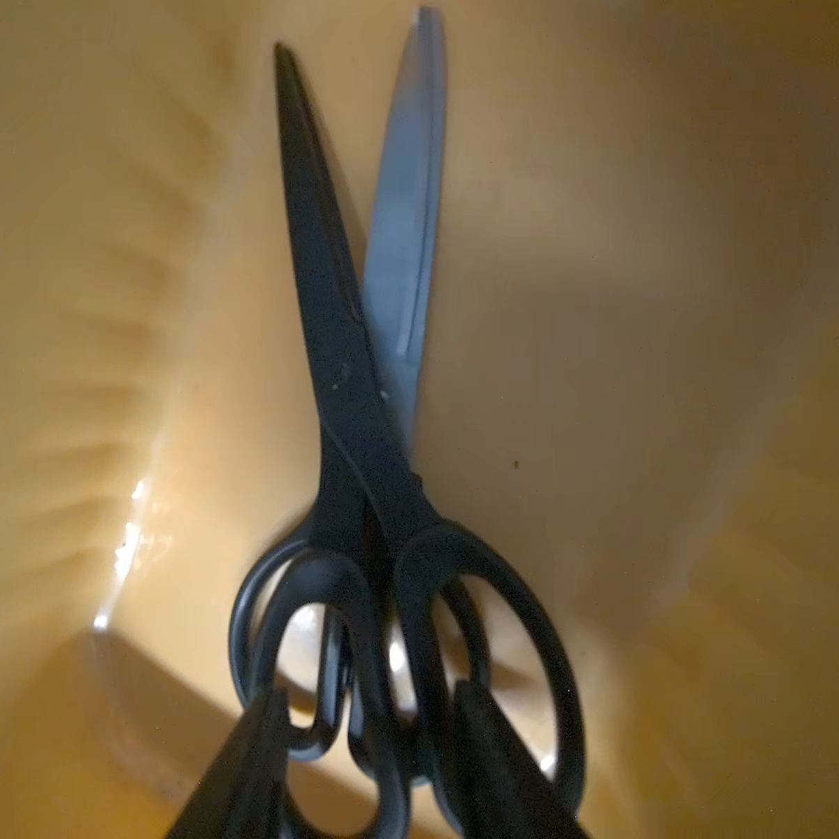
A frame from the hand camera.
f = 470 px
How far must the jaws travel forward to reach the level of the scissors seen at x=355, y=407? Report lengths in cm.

4.2

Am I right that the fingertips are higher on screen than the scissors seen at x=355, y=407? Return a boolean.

false

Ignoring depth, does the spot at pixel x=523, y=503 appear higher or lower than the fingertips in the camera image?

higher

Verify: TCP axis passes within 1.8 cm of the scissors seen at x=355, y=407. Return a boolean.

false

